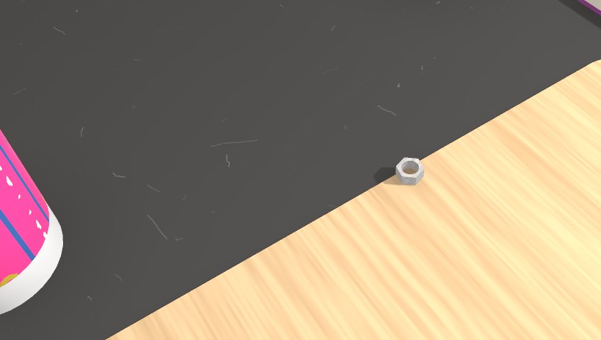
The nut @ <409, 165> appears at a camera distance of 28.8 cm.
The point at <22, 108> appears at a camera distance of 33.4 cm.
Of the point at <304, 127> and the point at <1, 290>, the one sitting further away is the point at <304, 127>.
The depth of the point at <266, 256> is 27.0 cm.
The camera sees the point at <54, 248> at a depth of 27.5 cm.
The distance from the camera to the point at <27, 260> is 26.0 cm.
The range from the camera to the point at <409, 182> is 28.3 cm.
